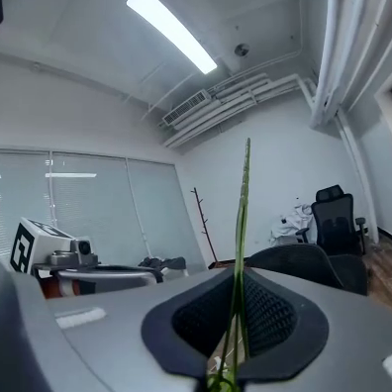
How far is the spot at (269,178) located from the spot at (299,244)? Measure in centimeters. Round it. roughly 212 cm
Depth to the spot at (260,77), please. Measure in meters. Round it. roughly 1.80 m
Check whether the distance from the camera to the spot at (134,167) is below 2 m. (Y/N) N
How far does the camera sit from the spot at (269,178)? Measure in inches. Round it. roughly 89 in
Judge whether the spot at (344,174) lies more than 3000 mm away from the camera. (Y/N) N
